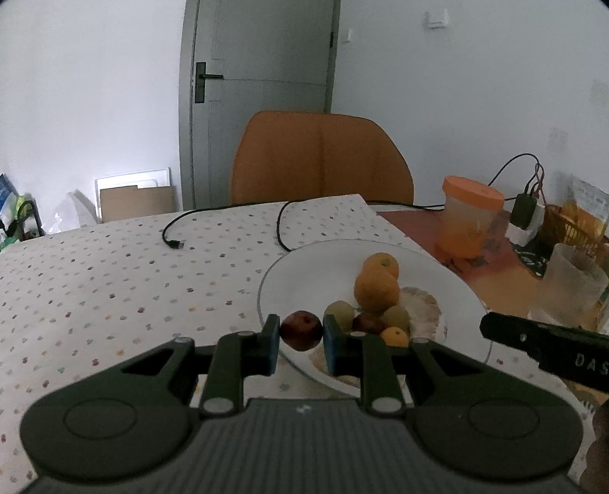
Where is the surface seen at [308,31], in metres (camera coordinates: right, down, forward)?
(0.025, -1.244, 1.308)

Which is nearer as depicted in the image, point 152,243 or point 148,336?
point 148,336

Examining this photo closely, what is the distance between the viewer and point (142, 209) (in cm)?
138.0

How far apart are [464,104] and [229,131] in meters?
1.176

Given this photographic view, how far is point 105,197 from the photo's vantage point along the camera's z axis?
1.288 metres

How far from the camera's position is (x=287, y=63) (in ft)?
4.506

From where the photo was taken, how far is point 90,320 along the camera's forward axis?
0.703 feet

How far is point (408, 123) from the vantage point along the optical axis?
103.9 centimetres

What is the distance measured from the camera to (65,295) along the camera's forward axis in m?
0.235

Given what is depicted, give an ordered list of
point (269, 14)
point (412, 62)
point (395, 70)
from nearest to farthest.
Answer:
1. point (412, 62)
2. point (395, 70)
3. point (269, 14)

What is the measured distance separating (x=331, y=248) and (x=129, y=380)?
0.843 feet

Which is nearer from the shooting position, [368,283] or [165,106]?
[368,283]

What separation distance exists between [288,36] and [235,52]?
12.35 inches

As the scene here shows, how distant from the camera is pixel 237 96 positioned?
4.494 ft

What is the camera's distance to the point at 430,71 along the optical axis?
2.796 ft

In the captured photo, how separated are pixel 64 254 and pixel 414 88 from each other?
1.203 meters

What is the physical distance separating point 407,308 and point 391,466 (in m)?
0.227

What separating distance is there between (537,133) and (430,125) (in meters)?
0.451

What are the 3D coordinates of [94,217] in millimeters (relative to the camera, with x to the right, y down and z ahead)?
(-1187, -178, 1302)

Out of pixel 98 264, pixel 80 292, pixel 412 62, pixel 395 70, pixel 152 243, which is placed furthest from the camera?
pixel 395 70

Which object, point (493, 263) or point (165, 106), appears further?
point (165, 106)

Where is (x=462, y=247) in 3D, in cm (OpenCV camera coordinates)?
(23.6, 0.0, 38.3)

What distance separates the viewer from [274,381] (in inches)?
7.58
